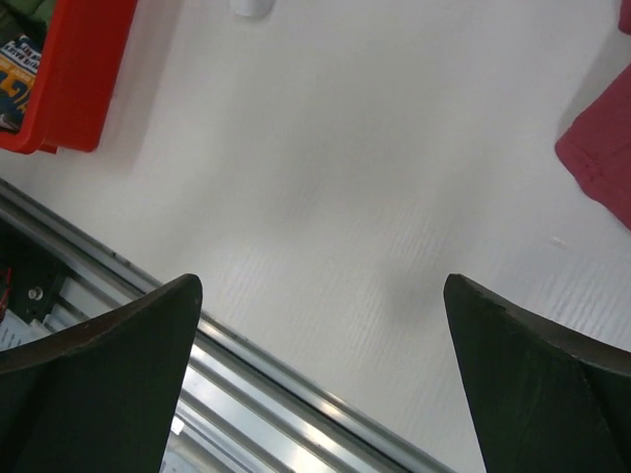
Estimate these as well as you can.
The Euclidean distance from the gripper fingertips to the red bin at x=86, y=38 is 359mm.
